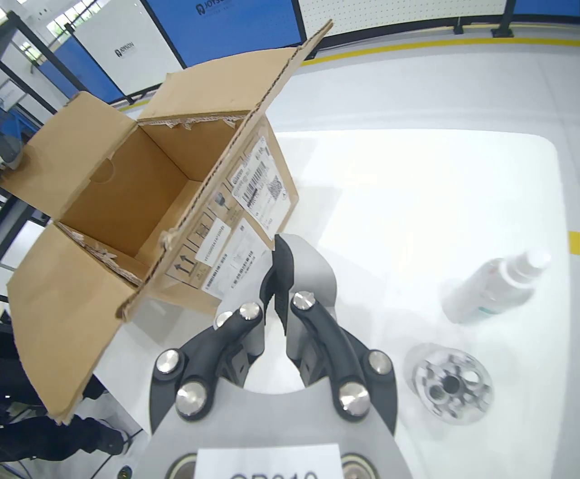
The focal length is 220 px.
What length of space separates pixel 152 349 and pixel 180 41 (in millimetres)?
3118

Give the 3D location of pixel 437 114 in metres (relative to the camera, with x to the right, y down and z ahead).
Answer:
(0.913, -0.741, 1.191)

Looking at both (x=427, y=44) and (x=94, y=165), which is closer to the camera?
(x=94, y=165)

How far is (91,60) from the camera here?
258.6 centimetres

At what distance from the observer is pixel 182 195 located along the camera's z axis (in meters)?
0.492

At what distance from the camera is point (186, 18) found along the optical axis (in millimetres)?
1954

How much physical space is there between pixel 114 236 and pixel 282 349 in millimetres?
374

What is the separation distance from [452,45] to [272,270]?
235.7cm

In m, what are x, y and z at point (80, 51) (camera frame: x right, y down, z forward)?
(-2.612, -2.492, 2.479)

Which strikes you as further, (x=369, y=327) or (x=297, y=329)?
(x=369, y=327)

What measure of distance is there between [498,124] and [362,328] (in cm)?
149.2

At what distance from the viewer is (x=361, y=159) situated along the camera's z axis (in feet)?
1.197

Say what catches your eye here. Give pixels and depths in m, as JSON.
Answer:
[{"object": "box", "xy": [135, 190], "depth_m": 0.417}, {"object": "table", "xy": [408, 204], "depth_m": 0.300}, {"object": "white bottle", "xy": [497, 283], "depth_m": 0.144}]

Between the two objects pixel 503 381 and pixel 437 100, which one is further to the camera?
pixel 437 100

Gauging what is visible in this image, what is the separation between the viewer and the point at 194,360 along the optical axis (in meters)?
0.067

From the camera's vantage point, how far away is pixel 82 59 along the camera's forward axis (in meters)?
2.595

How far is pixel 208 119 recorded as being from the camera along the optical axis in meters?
0.294

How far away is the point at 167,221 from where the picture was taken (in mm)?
469
